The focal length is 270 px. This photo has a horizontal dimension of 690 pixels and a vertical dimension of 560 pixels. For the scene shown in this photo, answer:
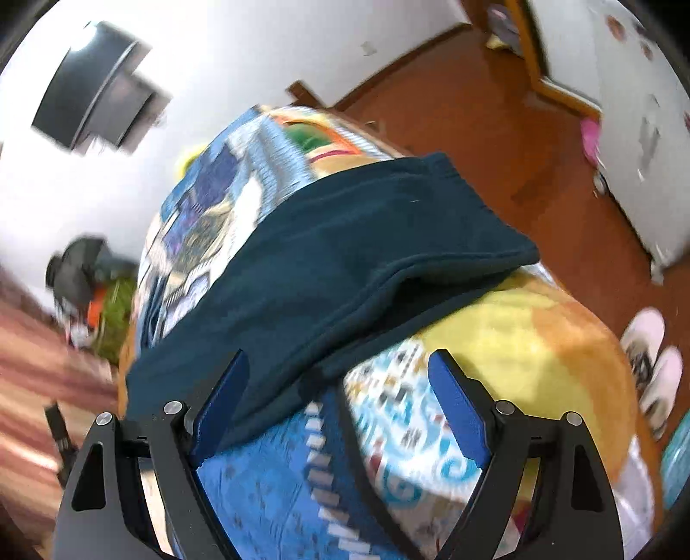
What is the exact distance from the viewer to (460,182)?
0.185 metres

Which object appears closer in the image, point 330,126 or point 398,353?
point 398,353

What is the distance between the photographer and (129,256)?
4.948 ft

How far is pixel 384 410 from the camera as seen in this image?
0.372 ft

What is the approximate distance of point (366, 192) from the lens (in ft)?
0.611

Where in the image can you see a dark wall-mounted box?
(95, 82)

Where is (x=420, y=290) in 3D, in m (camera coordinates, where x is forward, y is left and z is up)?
(0.135, -0.044, -0.002)

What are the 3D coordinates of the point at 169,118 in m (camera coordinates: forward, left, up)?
(1.048, 0.931, 0.930)

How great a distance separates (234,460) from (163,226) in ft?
2.801

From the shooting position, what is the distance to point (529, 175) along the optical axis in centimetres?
66.4

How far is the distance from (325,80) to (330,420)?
170.6cm

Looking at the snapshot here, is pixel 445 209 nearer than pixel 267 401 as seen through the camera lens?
No

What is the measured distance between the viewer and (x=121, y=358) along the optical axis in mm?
887

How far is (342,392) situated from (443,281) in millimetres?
76

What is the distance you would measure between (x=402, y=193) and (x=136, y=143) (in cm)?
165.6

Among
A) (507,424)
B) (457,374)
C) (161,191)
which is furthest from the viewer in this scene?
(161,191)

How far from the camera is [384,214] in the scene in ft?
0.559

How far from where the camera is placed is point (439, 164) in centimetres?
19.9
